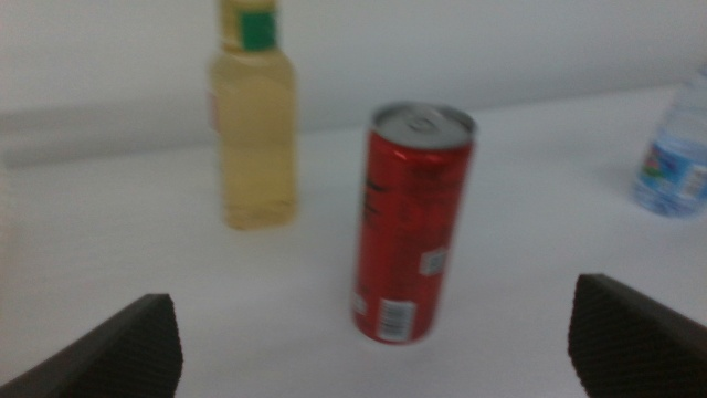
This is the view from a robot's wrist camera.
(1) How big is the sideways gap from the hand to the red can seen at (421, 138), and which way?
Solution: Looks like 2.9cm right.
(2) How far left/right, up/down and in/out from the fingertips is the bottle seen at (251, 73)?
Solution: Looks like 7.3cm left, 2.4cm up and 25.2cm forward.
(3) How much up or down, in gripper terms, separates the jaws' aim from the red can?
Solution: Move 0.7cm up.
(4) Depth estimate for the red can, please.
Solution: Close to 24.7cm.
